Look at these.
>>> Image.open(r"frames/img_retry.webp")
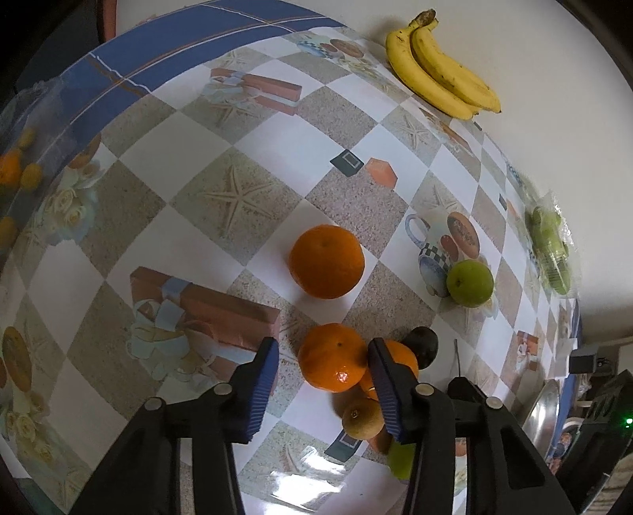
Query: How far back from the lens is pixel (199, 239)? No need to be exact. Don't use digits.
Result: Thirteen centimetres
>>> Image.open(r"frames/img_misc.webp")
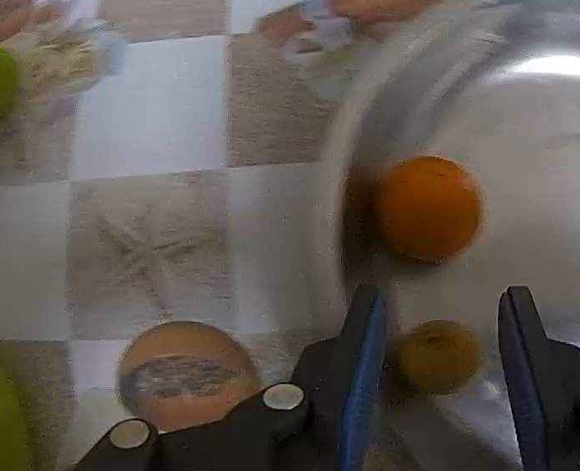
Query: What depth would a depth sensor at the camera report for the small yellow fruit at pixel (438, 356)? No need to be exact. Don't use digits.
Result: Fifteen centimetres
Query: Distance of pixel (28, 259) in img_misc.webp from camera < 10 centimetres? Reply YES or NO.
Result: NO
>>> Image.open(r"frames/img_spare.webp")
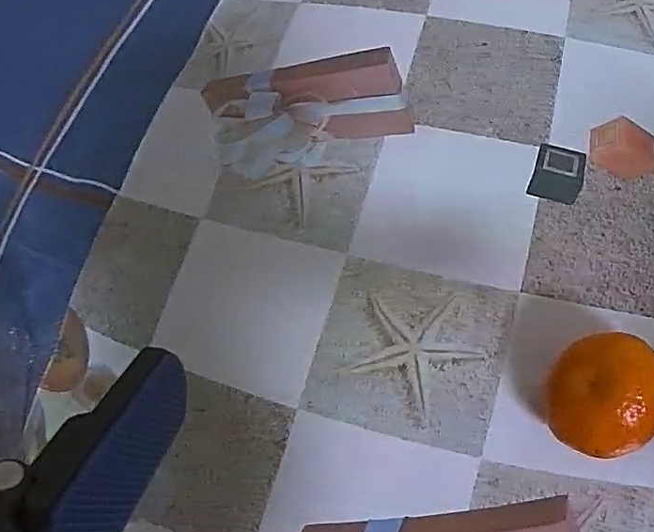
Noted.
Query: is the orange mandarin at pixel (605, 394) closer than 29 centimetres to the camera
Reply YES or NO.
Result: YES
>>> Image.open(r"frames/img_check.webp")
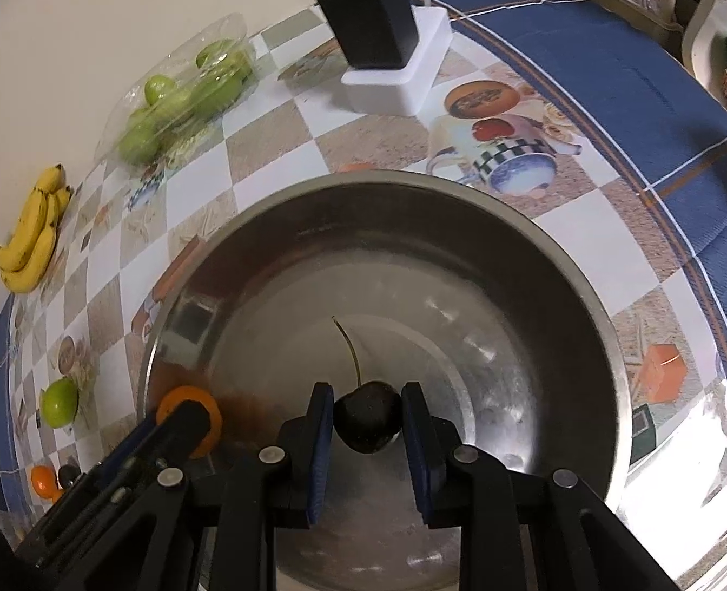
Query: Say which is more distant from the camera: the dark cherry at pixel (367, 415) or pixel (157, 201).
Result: Pixel (157, 201)
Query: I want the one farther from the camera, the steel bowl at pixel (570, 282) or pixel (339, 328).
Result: Pixel (339, 328)
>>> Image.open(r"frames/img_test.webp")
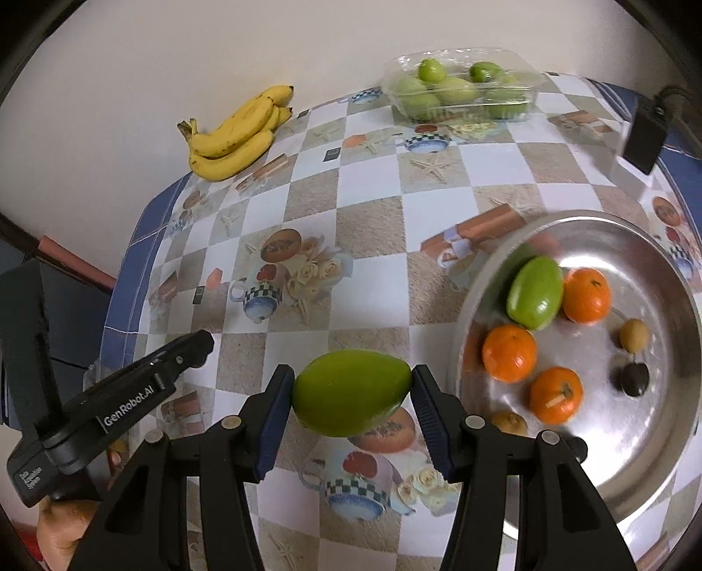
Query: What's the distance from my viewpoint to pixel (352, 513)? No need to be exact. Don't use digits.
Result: Sixteen centimetres
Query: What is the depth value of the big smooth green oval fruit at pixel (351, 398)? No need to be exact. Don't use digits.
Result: Ten centimetres
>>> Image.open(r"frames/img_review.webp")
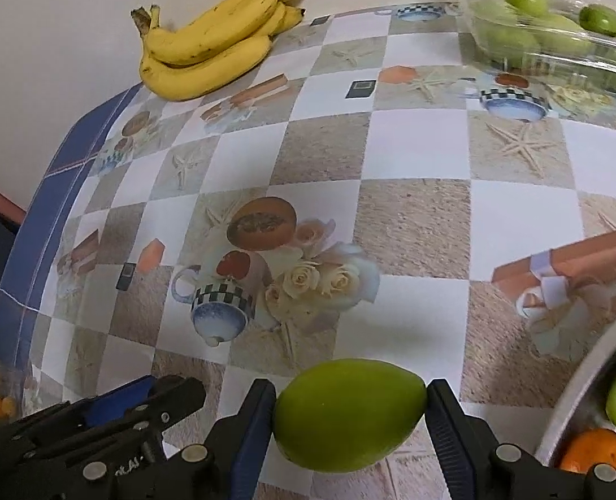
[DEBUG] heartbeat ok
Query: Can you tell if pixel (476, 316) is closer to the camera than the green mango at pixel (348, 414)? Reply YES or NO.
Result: NO
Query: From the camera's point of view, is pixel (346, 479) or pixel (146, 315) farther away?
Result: Pixel (146, 315)
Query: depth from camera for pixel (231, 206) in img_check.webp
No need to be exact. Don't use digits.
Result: Twenty-one centimetres
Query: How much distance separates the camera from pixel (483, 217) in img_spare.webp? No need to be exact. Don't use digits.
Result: Twenty-one centimetres
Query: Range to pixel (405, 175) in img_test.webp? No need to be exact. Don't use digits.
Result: Twenty-four centimetres
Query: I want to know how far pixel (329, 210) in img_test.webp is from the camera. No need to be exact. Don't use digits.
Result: Twenty-six centimetres
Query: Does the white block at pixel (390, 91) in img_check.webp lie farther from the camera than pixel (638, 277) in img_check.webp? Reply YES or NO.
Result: YES
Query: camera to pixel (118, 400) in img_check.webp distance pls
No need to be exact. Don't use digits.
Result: Twenty centimetres
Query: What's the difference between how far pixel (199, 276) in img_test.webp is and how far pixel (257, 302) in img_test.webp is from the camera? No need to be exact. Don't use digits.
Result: Six centimetres
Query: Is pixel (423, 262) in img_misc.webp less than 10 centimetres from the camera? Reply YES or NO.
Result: NO
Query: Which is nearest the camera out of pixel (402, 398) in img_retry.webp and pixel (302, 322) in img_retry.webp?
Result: Pixel (402, 398) in img_retry.webp
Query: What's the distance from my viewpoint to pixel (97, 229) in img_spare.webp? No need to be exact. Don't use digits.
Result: Twenty-five centimetres
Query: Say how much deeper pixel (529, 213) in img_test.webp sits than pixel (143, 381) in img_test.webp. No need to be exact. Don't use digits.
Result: Eight centimetres
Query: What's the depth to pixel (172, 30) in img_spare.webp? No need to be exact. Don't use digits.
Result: Twenty-nine centimetres
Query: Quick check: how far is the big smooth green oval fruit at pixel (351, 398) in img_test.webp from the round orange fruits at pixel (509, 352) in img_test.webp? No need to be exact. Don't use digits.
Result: Ten centimetres
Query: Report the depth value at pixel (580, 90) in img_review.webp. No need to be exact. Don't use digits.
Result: Eighteen centimetres
